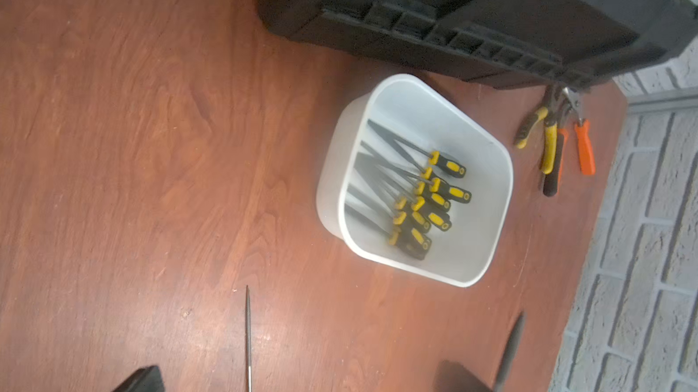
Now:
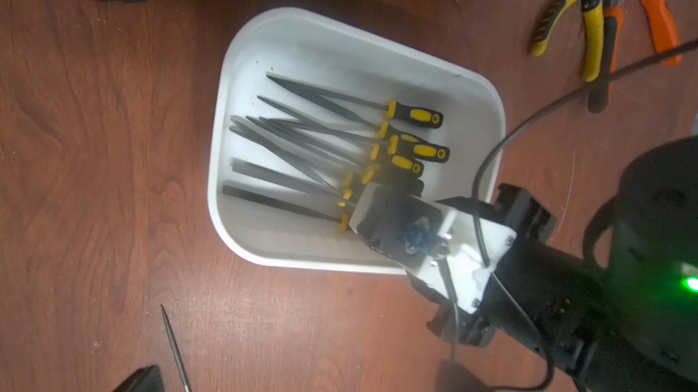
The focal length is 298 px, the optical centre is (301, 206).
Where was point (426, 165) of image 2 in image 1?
[452, 204]
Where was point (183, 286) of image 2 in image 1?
[267, 272]
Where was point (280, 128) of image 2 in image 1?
[364, 158]
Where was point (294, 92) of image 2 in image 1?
[378, 134]
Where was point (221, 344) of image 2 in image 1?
[283, 332]
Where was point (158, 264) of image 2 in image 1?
[254, 248]
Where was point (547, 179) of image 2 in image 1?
[515, 238]
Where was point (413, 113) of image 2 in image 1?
[448, 164]
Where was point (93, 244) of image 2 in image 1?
[211, 220]
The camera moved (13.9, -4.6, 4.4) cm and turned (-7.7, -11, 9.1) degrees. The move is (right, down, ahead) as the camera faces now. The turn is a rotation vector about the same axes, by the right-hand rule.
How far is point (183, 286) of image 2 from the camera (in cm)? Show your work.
Same point in image 1: (267, 272)
Lens distortion: small
With the camera's turn undone = (267, 272) rotated by (7.7, 11, -9.1) degrees = (332, 231)
Parallax in x = 332 - 183 = 149 px
Pixels from centre = 332 - 301 = 31 px
Depth = (focal length * move right - pixels from centre * move ahead) / parallax = (298 * 13.9 - 31 * 4.4) / 149 = (4142.2 - 136.4) / 149 = 4005.8 / 149 = 26.9 cm
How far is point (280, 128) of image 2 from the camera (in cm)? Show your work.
Same point in image 1: (364, 158)
Lens distortion: small
With the camera's turn undone = (364, 158) rotated by (7.7, 11, -9.1) degrees = (418, 96)
Parallax in x = 418 - 280 = 138 px
Pixels from centre = 418 - 301 = 117 px
Depth = (focal length * move right - pixels from centre * move ahead) / parallax = (298 * 13.9 - 117 * 4.4) / 138 = (4142.2 - 514.8) / 138 = 3627.4 / 138 = 26.3 cm
